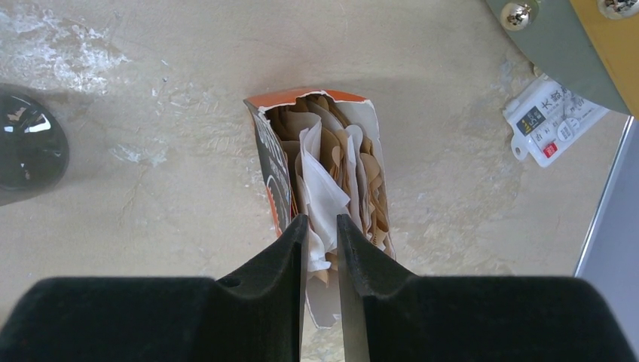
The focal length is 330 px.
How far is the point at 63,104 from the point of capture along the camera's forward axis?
10.03 inches

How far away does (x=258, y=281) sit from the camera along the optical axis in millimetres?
73

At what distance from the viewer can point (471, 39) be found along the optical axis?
11.30 inches

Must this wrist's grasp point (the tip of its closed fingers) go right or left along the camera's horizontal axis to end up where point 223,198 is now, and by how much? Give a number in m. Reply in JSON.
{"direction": "left", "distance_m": 0.092}

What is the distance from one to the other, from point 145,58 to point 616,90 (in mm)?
343

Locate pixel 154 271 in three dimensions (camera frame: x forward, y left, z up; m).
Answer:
(0.313, 0.165, -0.081)

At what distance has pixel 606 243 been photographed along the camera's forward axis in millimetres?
398

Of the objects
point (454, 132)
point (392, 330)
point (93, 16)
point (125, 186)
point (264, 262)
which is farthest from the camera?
point (454, 132)

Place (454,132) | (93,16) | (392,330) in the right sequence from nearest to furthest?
(392,330), (93,16), (454,132)

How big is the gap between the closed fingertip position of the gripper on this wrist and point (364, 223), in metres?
0.03

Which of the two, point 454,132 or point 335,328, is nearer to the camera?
point 454,132

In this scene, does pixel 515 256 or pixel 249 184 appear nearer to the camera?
pixel 249 184

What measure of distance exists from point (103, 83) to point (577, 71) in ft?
1.18

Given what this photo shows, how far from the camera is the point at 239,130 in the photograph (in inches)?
11.11

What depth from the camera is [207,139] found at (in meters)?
0.28

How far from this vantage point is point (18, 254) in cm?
28.8

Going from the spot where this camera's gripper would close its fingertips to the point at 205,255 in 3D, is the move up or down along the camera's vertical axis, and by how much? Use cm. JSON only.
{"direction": "down", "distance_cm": 5.1}

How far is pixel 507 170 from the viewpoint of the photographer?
0.34 m

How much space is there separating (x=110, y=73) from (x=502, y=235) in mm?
409

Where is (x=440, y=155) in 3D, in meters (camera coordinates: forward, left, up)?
(0.319, -0.112, 0.030)

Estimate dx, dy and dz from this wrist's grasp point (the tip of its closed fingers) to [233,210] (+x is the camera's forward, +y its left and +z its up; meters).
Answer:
(0.155, 0.085, -0.008)

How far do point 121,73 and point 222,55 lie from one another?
3.12 inches

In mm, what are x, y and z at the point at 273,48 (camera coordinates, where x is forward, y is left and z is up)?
(265, 42, 112)

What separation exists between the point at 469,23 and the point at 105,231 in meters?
0.37

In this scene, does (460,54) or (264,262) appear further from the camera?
(460,54)

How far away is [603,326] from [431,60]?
293 millimetres

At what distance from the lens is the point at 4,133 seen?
251mm
